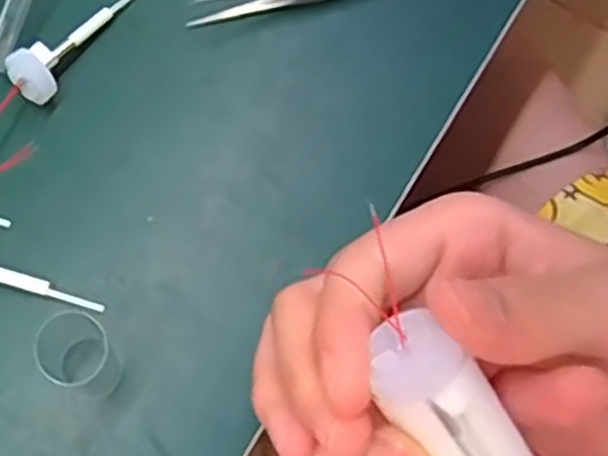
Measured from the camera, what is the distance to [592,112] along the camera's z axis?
1331mm

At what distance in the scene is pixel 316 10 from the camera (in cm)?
31.2

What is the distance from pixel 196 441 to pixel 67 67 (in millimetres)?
146

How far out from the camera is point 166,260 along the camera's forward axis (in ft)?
0.905

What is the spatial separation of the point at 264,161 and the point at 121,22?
79mm

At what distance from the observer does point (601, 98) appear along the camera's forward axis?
1.314m

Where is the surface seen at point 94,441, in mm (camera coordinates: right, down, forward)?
(-70, 71, 256)

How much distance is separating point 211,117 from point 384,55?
74mm

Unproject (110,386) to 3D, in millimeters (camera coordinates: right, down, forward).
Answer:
(-66, 53, 262)

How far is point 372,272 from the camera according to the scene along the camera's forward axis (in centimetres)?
18.5

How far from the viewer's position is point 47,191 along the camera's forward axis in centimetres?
27.7

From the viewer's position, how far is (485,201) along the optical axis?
21.1 centimetres

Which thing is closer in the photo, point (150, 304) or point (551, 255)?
point (551, 255)

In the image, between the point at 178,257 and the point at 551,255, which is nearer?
the point at 551,255

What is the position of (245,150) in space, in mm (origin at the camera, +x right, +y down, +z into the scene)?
(-22, -29, 291)

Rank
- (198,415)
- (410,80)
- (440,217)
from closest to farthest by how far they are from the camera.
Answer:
(440,217) < (198,415) < (410,80)

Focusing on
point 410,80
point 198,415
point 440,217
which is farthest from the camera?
point 410,80

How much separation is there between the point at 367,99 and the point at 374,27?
3.1 centimetres

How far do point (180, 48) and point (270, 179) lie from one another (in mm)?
63

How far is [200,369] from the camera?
26.9 cm

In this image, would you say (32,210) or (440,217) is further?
(32,210)

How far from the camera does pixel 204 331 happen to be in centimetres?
27.2

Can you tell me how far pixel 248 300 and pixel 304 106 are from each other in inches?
3.09
